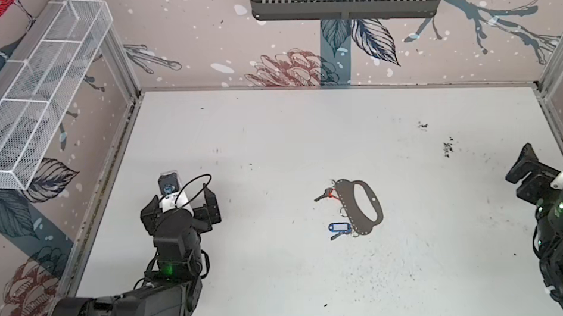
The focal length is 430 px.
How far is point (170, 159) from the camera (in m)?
1.11
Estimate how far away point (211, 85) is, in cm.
130.2
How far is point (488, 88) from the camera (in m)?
1.27
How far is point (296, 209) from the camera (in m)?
0.99
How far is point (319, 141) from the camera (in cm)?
112.5
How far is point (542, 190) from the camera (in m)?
0.69
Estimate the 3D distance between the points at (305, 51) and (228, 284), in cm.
64.7
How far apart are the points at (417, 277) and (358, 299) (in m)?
0.13
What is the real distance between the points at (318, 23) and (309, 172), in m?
0.40
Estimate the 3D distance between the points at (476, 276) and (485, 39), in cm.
62.7
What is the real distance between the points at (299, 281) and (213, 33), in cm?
67.1
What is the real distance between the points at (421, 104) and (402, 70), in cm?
11.5
